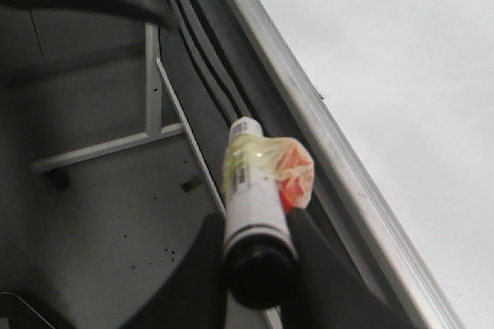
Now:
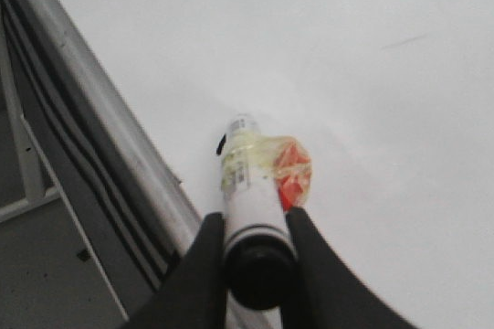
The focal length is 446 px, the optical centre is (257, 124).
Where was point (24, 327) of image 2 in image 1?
[136, 237]
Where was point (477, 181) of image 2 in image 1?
out of view
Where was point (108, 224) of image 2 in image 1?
hidden
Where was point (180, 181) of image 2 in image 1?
[322, 97]
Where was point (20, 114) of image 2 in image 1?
[155, 58]
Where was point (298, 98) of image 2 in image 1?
[420, 41]
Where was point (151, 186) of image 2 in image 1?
[299, 100]
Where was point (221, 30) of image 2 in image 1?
out of view
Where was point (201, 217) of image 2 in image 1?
[335, 122]
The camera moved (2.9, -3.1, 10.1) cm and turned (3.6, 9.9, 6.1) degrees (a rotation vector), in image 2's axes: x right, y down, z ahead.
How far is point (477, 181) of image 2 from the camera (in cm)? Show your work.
In image 1: out of view, so can't triangulate
Depth by eye ≈ 16.9 cm
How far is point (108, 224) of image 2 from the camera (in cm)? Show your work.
In image 1: hidden, so can't triangulate
Depth by eye ≈ 47.1 cm
